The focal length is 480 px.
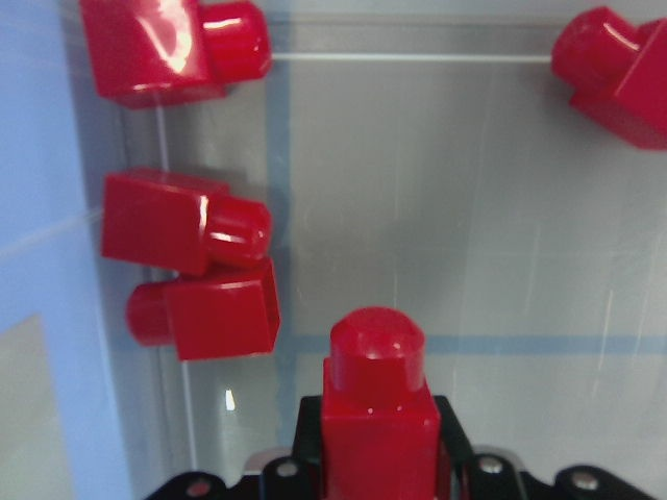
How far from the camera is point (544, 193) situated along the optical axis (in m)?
0.21

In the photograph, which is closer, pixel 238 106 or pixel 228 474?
pixel 238 106

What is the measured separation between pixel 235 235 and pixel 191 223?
16 millimetres

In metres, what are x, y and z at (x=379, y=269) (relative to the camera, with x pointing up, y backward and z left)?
(-0.008, -0.217, -0.020)

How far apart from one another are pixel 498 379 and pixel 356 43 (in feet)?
0.55

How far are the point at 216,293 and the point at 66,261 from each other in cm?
5.1

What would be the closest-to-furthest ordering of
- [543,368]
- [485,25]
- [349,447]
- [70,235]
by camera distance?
[349,447]
[70,235]
[485,25]
[543,368]

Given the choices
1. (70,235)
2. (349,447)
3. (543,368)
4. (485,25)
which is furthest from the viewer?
(543,368)

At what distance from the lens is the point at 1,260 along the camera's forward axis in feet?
0.44

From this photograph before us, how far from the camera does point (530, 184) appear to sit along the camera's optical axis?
0.685 ft

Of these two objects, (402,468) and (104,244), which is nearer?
(402,468)

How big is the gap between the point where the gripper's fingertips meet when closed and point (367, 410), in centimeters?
3.2

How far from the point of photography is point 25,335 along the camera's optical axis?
0.14 meters

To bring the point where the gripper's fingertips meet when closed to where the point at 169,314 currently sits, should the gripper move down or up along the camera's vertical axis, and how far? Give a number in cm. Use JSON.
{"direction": "up", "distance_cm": 3.4}

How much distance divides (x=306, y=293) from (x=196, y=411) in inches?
3.23

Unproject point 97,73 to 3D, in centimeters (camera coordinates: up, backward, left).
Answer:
(5.8, -15.6, 7.7)

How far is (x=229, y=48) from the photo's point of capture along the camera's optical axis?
16.1 cm

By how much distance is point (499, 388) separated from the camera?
23.7 centimetres

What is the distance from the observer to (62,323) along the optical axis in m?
0.16

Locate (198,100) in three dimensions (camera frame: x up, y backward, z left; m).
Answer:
(0.058, -0.185, 0.053)

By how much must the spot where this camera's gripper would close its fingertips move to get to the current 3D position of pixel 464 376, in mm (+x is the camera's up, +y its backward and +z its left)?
(-3, -74, -50)

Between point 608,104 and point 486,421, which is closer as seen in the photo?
point 608,104

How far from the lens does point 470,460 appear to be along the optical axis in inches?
4.55

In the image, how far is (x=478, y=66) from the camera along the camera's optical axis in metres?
0.20

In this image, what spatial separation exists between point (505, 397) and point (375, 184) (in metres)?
0.12

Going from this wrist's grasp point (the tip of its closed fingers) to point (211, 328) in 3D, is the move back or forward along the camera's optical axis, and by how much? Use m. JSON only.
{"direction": "forward", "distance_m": 0.021}

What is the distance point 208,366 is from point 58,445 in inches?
2.99
